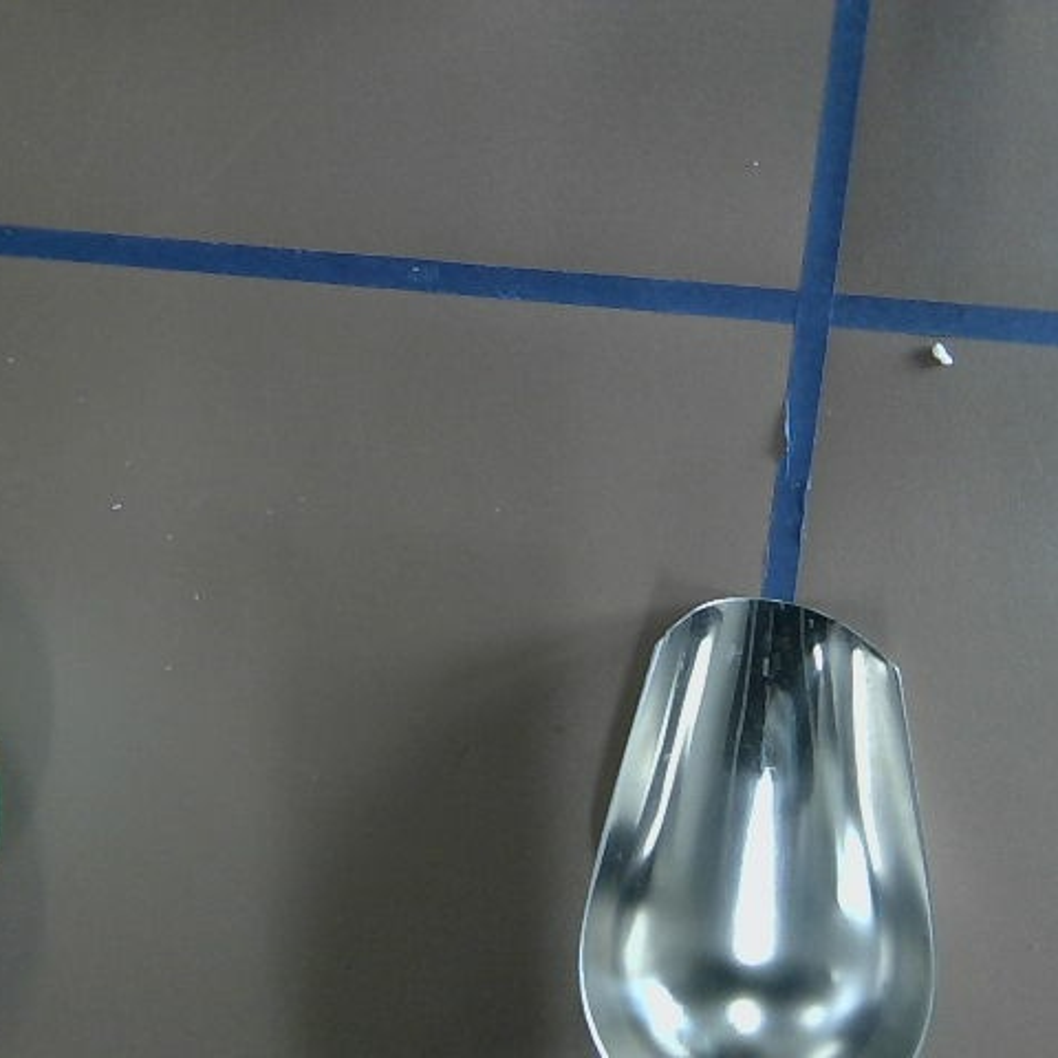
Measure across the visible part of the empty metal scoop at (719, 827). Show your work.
Actual size ~ 9.3 cm
Endpoints: (602, 827), (920, 827)
Size in pixels = 920 - 602 = 318 px
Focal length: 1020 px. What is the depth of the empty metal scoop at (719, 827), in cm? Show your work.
Distance = focal length * actual size / size in pixels = 1020 * 9.3 / 318 = 29.8 cm
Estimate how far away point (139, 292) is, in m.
0.33
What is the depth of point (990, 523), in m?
0.31
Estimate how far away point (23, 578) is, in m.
0.34
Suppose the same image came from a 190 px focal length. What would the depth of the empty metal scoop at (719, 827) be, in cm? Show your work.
Distance = focal length * actual size / size in pixels = 190 * 9.3 / 318 = 5.6 cm
